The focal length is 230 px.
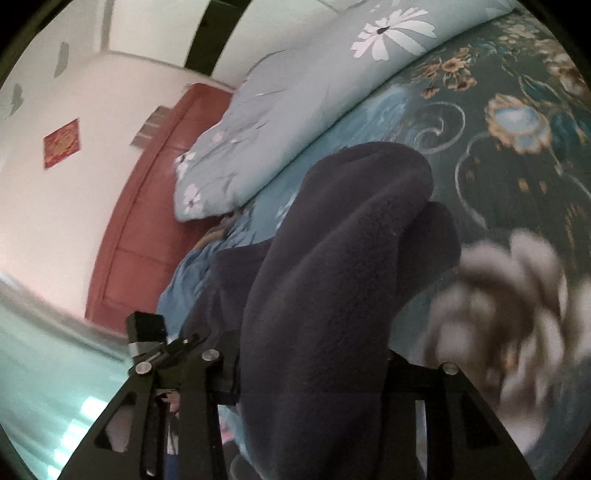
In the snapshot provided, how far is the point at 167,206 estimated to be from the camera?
101.1 cm

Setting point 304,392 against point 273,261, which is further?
point 273,261

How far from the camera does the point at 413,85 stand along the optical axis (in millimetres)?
202

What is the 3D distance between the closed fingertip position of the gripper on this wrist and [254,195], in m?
0.563

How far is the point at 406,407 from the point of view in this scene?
52 millimetres

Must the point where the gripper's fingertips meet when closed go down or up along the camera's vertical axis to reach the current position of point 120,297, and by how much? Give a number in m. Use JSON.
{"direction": "down", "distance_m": 0.175}

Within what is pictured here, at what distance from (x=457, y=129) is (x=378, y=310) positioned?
0.194 m

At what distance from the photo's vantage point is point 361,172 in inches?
4.29

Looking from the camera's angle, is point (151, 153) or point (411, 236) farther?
point (151, 153)

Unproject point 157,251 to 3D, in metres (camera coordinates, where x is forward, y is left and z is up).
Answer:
(0.962, 0.663, 0.011)

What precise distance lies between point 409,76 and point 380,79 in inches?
2.59

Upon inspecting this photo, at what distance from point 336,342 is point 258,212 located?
20.60 inches

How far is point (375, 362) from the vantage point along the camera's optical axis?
0.064 meters

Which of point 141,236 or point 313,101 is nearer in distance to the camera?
point 313,101

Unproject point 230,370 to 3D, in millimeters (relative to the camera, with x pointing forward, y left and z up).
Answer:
(74, 24, -44)

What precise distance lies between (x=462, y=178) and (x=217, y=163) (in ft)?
2.441

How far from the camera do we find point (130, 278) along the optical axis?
88.0 cm

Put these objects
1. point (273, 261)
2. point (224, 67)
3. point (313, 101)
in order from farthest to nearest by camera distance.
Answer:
1. point (224, 67)
2. point (313, 101)
3. point (273, 261)

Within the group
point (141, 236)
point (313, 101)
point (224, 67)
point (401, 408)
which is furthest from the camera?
point (224, 67)

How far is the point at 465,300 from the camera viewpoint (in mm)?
114

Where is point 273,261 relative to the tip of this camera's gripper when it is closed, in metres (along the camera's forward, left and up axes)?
(-0.032, 0.010, 0.033)

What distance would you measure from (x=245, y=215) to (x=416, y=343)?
0.578m

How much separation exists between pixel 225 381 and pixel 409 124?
0.277 m

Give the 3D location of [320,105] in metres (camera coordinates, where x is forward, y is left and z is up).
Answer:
(0.354, -0.048, 0.273)

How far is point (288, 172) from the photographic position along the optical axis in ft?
1.572

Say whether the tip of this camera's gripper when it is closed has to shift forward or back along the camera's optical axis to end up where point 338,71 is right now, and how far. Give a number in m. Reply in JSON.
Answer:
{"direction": "forward", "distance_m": 0.165}

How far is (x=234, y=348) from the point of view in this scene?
3.37 inches
